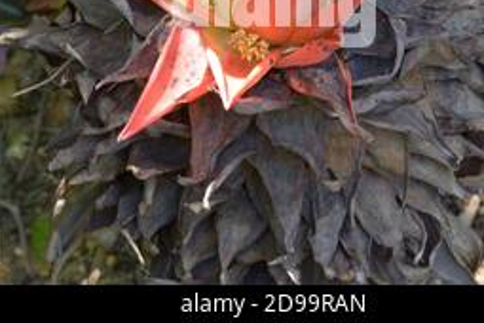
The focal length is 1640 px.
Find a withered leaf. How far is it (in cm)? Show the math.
Pixel: (281, 189)
Edge pixels: (266, 141), (293, 249)
Apparent size = sqrt((293 - 266)^2 + (249 - 141)^2) = 111 px
Actual size: about 5.5 cm
Distance from the camera = focal length * actual size / apparent size = 1640 * 5.5 / 111 = 81.3 cm
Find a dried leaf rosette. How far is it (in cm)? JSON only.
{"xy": [295, 82], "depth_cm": 77.8}
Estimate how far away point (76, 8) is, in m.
0.849
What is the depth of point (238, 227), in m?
0.839
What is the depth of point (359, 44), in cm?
79.4
